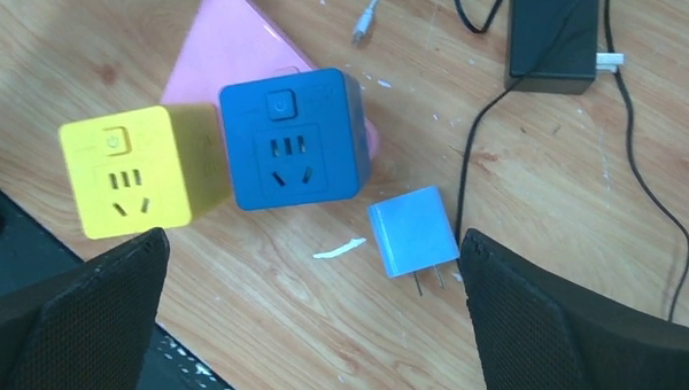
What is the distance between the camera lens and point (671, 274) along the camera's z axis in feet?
0.898

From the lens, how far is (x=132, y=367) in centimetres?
12.5

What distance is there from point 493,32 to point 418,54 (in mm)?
47

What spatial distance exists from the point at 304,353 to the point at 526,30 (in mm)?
227

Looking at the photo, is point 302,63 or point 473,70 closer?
point 302,63

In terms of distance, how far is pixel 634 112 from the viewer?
0.927 ft

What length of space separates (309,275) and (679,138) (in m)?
0.227

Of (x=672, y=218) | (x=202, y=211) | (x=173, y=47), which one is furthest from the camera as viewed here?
(x=173, y=47)

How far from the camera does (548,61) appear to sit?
26.2 cm

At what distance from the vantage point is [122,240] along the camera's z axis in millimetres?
332

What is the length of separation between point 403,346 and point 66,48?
31.6cm

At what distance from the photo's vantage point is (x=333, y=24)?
0.318 meters

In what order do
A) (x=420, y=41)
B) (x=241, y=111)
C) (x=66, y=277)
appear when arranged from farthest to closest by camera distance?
(x=420, y=41)
(x=241, y=111)
(x=66, y=277)

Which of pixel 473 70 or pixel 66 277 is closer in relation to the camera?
pixel 66 277

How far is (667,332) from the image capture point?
76 mm

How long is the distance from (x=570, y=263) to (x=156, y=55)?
298 millimetres

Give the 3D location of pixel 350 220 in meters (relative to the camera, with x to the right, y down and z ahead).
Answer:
(0.004, 0.016, 0.307)

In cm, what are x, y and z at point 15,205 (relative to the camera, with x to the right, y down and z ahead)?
(-23.9, 0.8, 35.2)

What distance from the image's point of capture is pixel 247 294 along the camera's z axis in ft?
1.034

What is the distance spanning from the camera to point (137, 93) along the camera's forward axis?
340 millimetres

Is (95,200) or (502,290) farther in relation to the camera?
(95,200)

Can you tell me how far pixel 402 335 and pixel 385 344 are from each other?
12 mm

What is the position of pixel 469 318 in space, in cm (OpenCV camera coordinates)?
(7.2, 7.1, 29.1)
